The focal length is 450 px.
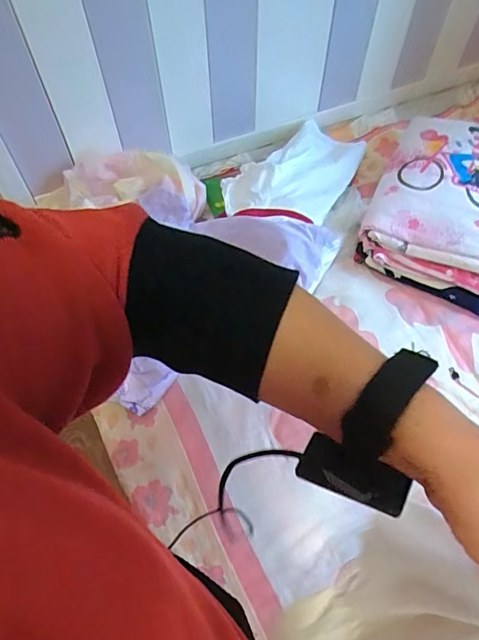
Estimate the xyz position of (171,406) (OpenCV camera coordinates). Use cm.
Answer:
(-14.4, 19.3, 95.9)

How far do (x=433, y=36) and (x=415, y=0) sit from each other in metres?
0.13

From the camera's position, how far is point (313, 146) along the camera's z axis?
138.7 cm

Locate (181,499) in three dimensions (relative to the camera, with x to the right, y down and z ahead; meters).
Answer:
(-0.119, 0.371, 0.876)

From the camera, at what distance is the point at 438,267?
1110 mm

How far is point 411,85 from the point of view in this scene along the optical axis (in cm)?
152.0

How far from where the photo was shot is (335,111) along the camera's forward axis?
1491 millimetres

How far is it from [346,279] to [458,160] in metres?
0.42

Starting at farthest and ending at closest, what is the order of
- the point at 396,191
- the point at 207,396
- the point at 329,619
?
1. the point at 396,191
2. the point at 207,396
3. the point at 329,619

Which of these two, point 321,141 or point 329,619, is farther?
point 321,141

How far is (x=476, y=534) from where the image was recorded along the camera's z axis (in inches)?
7.28

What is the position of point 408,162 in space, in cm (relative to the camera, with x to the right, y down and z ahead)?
(44.5, -39.2, 125.5)

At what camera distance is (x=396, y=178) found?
122.0 centimetres

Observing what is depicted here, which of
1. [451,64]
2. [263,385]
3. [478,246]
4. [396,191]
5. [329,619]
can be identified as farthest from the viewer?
[451,64]

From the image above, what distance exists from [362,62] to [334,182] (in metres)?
0.39

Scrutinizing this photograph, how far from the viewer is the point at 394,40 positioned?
140.1 cm

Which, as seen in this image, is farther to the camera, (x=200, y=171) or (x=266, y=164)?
(x=200, y=171)

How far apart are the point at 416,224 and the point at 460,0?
692 millimetres

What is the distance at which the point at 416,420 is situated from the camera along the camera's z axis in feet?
0.67

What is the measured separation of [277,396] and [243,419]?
701 millimetres

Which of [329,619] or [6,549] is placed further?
[329,619]

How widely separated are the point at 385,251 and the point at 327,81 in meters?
0.56

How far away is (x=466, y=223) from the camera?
3.653 ft
